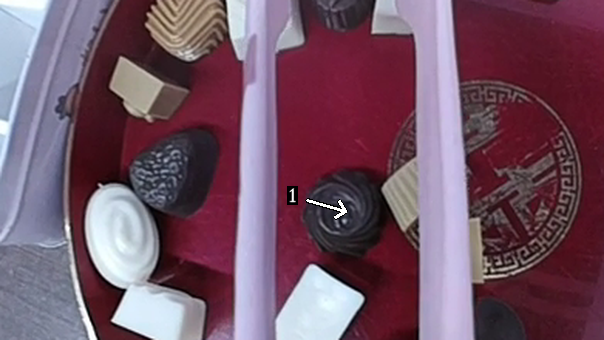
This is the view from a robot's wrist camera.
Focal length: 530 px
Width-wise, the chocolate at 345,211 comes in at 2.6 cm.
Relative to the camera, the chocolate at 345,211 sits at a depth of 16.8 cm.
